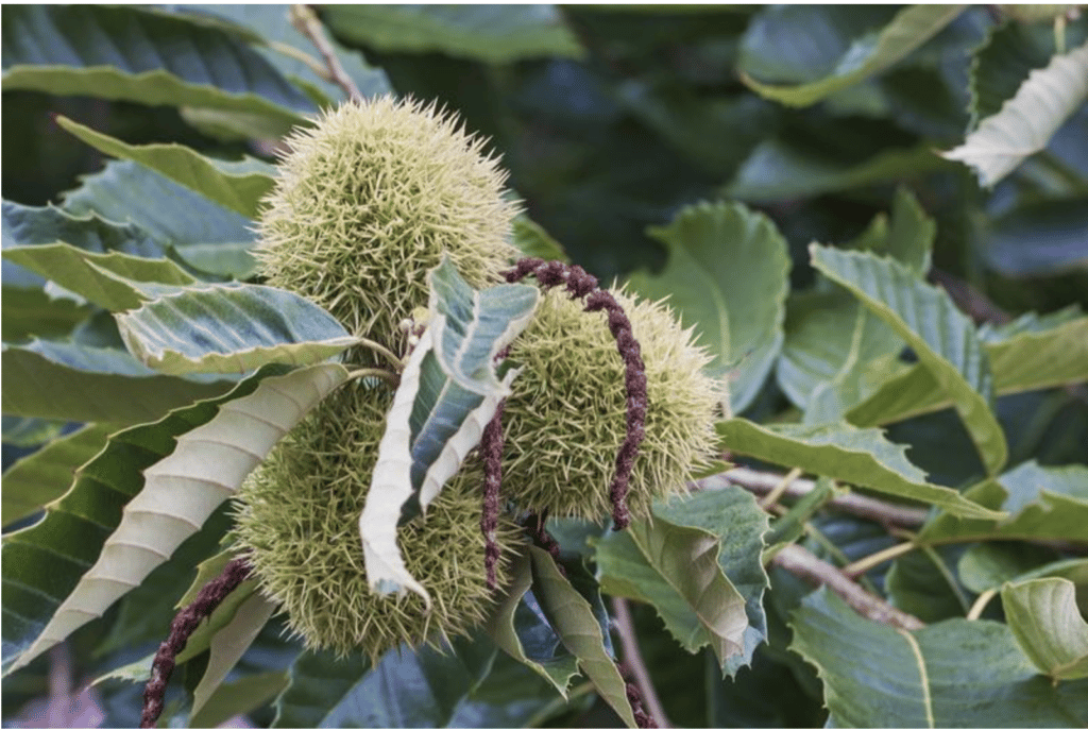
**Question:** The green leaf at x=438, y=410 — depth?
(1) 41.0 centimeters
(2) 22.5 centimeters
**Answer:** (1)

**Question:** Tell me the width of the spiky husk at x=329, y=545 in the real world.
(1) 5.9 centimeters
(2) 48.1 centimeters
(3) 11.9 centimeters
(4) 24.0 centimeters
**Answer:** (1)

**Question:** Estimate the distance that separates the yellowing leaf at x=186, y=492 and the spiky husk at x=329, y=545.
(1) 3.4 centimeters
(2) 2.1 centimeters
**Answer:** (1)

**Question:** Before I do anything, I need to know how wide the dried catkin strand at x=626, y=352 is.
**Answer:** 0.5 centimeters

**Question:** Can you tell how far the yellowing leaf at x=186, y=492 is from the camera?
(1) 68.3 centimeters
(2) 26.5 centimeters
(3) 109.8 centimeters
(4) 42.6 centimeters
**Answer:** (4)

